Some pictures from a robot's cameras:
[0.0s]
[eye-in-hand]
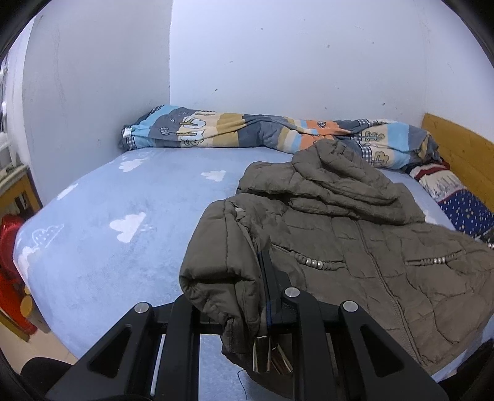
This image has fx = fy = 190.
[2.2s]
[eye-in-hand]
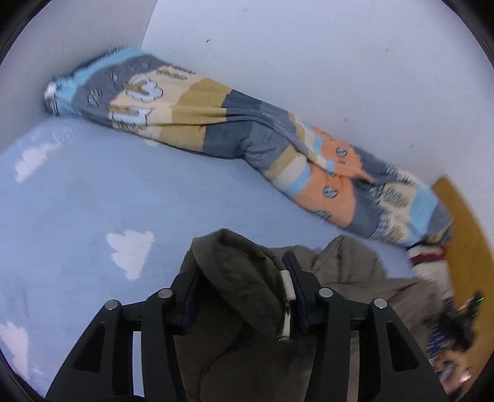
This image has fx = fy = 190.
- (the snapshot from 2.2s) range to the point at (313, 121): 0.787 m
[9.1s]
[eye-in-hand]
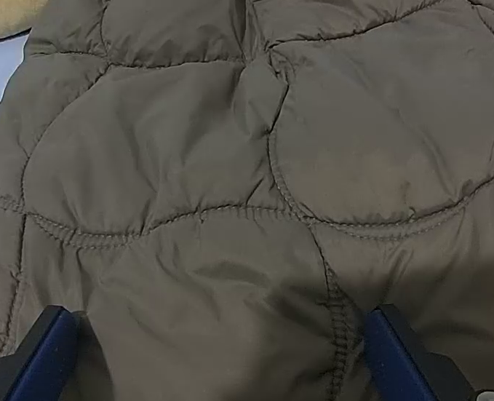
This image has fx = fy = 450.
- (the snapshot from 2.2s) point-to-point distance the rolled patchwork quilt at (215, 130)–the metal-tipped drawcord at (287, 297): 0.403 m
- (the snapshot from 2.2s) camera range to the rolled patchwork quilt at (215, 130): 0.406 m
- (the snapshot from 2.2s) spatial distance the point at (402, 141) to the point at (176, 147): 1.081 m
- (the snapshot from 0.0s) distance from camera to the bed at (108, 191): 0.473 m
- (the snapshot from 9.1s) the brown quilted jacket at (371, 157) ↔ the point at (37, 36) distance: 0.180 m
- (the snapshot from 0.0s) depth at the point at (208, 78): 1.057 m
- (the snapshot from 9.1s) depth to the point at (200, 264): 0.121 m
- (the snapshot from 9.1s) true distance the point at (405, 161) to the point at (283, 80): 0.058 m
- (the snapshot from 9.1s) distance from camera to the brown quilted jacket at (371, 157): 0.133 m
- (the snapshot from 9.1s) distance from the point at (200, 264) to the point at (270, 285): 0.020 m
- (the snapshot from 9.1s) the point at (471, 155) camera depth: 0.126 m
